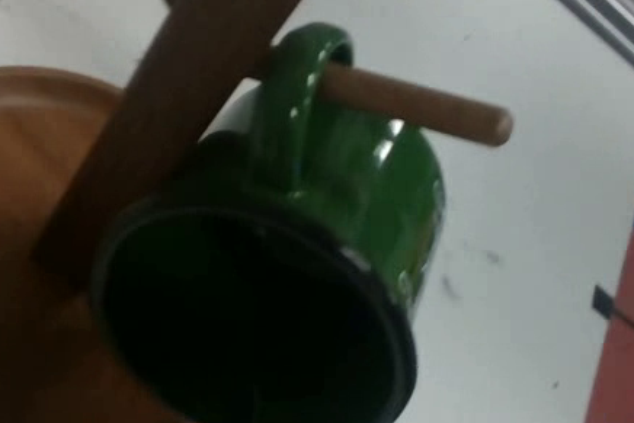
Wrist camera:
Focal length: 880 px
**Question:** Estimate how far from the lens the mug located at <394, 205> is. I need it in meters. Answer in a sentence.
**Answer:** The range from the camera to the mug located at <394, 205> is 0.234 m.

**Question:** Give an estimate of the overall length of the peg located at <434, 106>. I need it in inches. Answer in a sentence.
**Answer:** Taking its longest dimension, the peg located at <434, 106> measures about 1.8 in.

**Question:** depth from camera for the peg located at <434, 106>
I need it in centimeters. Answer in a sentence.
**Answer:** The peg located at <434, 106> lies at roughly 20.3 cm from the camera.

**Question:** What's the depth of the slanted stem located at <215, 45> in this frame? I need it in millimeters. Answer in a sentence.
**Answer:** The range from the camera to the slanted stem located at <215, 45> is 212 mm.

